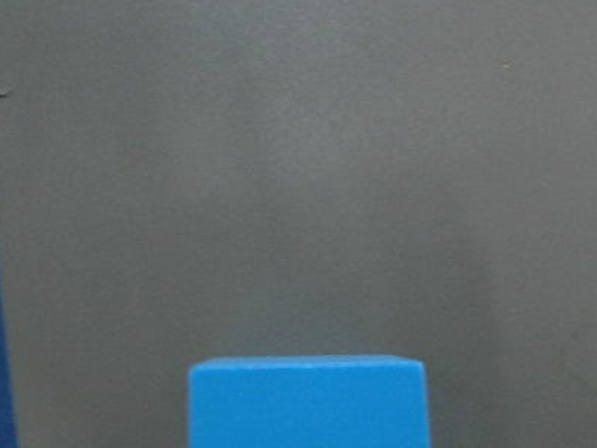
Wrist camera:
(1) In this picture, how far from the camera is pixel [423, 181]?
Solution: approx. 19.9 cm
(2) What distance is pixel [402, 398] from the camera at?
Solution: approx. 13.9 cm
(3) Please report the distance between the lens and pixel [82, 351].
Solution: approx. 19.0 cm
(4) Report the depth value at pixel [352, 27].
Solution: approx. 20.5 cm
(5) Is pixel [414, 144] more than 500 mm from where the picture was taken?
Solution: no
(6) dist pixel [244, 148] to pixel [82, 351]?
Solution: approx. 7.3 cm
